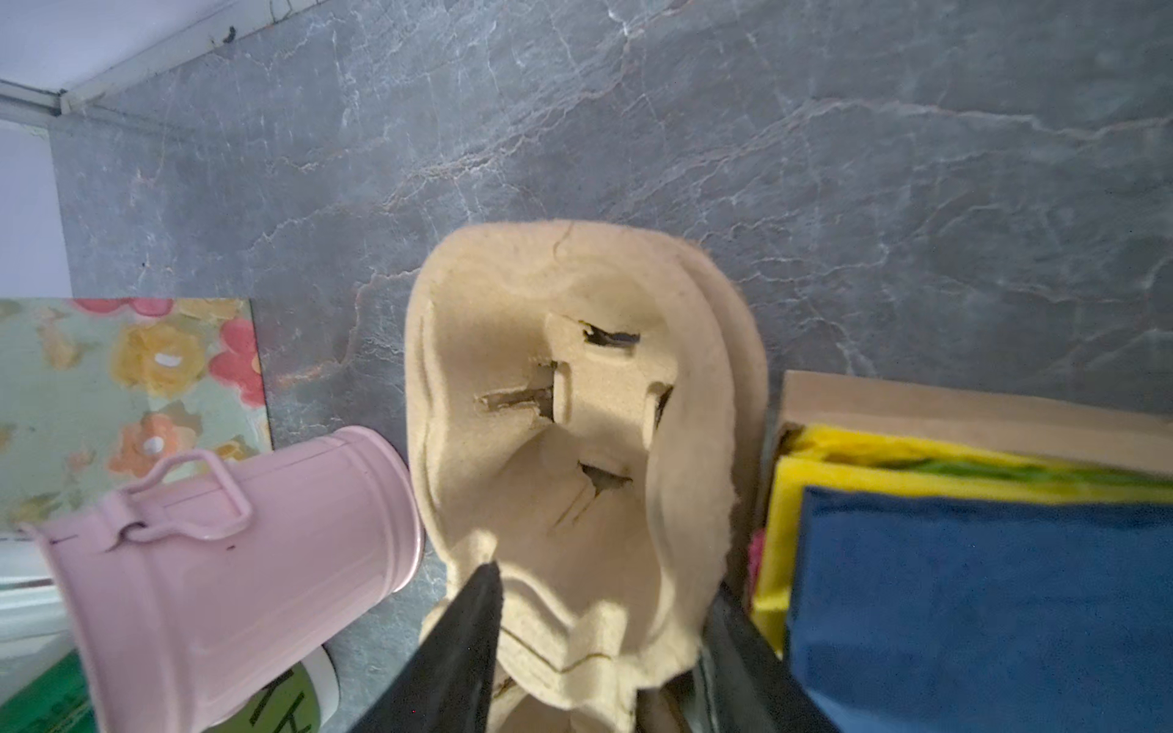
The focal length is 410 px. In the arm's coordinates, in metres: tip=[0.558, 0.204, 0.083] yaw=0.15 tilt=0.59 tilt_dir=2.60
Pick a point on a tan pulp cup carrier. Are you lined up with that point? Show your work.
Tan pulp cup carrier: at (588, 388)
Spot straight below the gripper: (669, 480)
Error right in the image ≈ -0.017 m
Error up in the image ≈ 0.036 m
Image right, in the arm's axes = (cos(yaw), sin(yaw)) = (cos(0.15), sin(0.15)) = (0.989, 0.149)
Image up, in the arm's axes = (-sin(yaw), cos(yaw)) = (-0.149, 0.989)
Move = error right · image right + error up · image up = -0.017 · (0.989, 0.149) + 0.036 · (-0.149, 0.989) = (-0.022, 0.033) m
Target = tip + move = (0.558, 0.204) + (-0.022, 0.033) = (0.536, 0.237) m
Distance to move = √((-0.022)² + 0.033²) = 0.040 m
Lined up (within 0.02 m)? 0.040 ≥ 0.02, so no
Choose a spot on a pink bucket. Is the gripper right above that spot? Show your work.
Pink bucket: at (214, 571)
Spot straight below the gripper: (669, 480)
Error right in the image ≈ -0.140 m
Error up in the image ≈ -0.026 m
Image right, in the arm's axes = (cos(yaw), sin(yaw)) = (cos(0.15), sin(0.15)) = (0.989, 0.149)
Image up, in the arm's axes = (-sin(yaw), cos(yaw)) = (-0.149, 0.989)
Move = error right · image right + error up · image up = -0.140 · (0.989, 0.149) + (-0.026) · (-0.149, 0.989) = (-0.135, -0.047) m
Target = tip + move = (0.558, 0.204) + (-0.135, -0.047) = (0.423, 0.157) m
Distance to move = √((-0.135)² + (-0.047)²) = 0.143 m
Lined up (within 0.02 m)? 0.143 ≥ 0.02, so no
